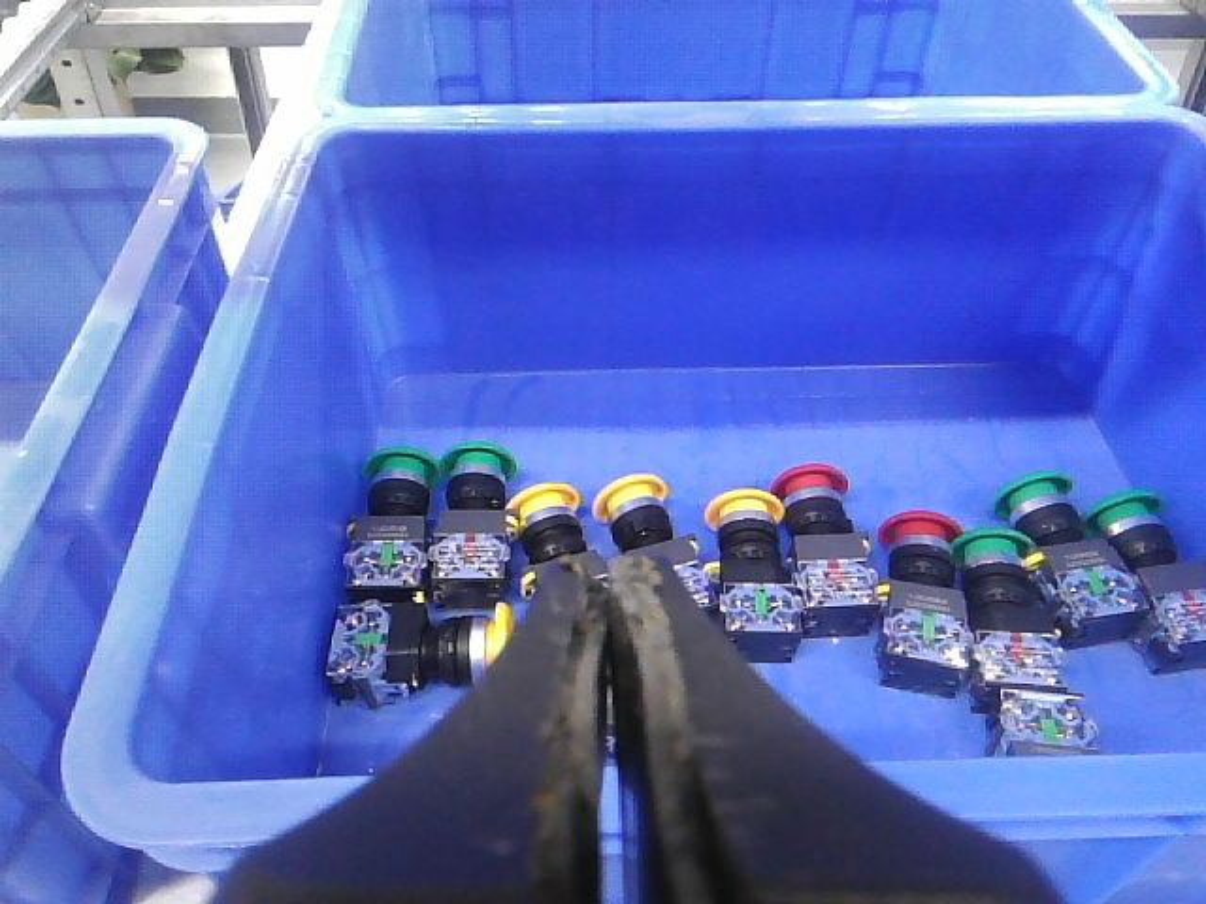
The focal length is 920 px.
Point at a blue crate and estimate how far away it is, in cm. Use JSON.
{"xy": [547, 64], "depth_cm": 72.7}
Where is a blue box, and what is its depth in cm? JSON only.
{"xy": [81, 183], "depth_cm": 43.9}
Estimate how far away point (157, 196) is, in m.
0.388
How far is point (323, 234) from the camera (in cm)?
41.7
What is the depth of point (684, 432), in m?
0.512
